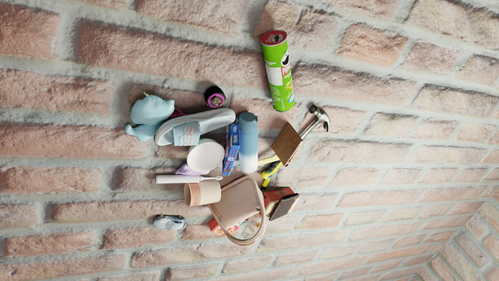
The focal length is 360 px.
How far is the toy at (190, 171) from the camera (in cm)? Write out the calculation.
Opposite edges: (176, 169), (209, 172)
True span across the view ≈ 10.6 cm
Span in the image = sqrt((209 - 176)^2 + (172 - 169)^2) = 33 px
Depth = focal length * true span / span in the image = 360 * 10.6 / 33 = 115.6 cm
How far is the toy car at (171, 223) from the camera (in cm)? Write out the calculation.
Opposite edges: (153, 221), (186, 223)
True span across the view ≈ 12.0 cm
Span in the image = sqrt((186 - 153)^2 + (223 - 221)^2) = 33 px
Depth = focal length * true span / span in the image = 360 * 12.0 / 33 = 130.9 cm
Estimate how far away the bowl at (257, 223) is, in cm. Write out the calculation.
Opposite edges: (249, 228), (266, 214)
True span across the view ≈ 8.9 cm
Span in the image = sqrt((266 - 249)^2 + (228 - 214)^2) = 22 px
Depth = focal length * true span / span in the image = 360 * 8.9 / 22 = 145.6 cm
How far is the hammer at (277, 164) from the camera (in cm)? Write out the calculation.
Opposite edges: (322, 109), (267, 183)
True span across the view ≈ 32.3 cm
Span in the image = sqrt((322 - 267)^2 + (183 - 109)^2) = 92 px
Depth = focal length * true span / span in the image = 360 * 32.3 / 92 = 126.4 cm
